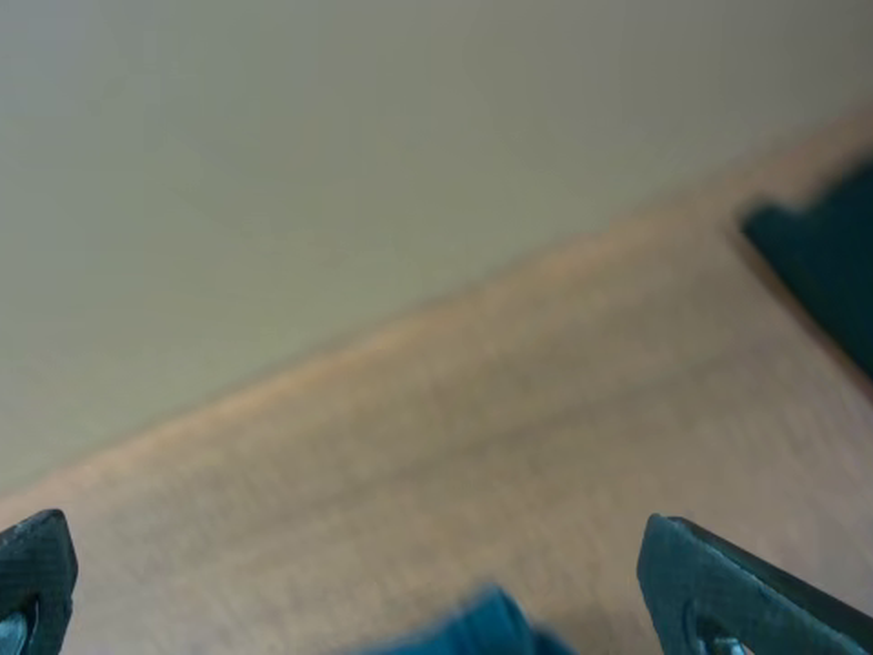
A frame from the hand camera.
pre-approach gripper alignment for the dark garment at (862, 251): right: 19.2cm; up: 0.2cm
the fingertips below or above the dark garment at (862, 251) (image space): below
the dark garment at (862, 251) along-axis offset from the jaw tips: 15.0cm
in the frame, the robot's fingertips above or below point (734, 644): above
